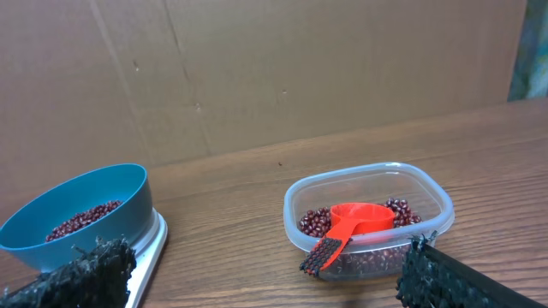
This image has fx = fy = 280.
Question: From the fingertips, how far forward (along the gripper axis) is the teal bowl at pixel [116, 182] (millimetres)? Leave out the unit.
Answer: 292

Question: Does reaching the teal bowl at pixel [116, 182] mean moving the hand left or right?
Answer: left

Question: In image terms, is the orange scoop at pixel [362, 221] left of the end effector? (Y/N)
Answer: N.

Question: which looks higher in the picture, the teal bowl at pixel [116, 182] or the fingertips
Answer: The teal bowl at pixel [116, 182].

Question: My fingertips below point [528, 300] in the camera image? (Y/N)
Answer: N.

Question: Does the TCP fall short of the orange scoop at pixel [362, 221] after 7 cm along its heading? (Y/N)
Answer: Y.

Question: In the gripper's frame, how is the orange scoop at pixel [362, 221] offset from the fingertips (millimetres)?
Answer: right by 85, down by 96, forward by 140

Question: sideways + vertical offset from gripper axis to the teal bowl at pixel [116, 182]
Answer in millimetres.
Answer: left by 239, down by 146

